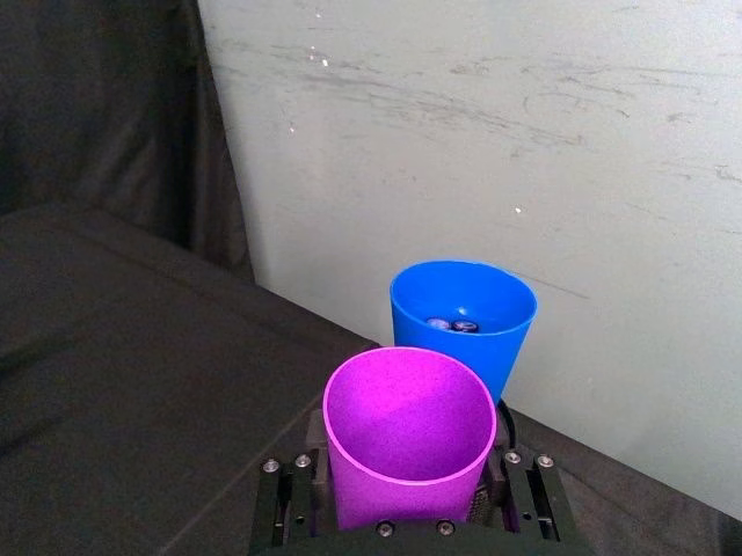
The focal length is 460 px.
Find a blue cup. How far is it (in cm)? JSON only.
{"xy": [449, 290], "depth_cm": 22.5}
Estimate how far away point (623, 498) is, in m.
0.306
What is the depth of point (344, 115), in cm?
68.1
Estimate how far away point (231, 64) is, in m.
0.788
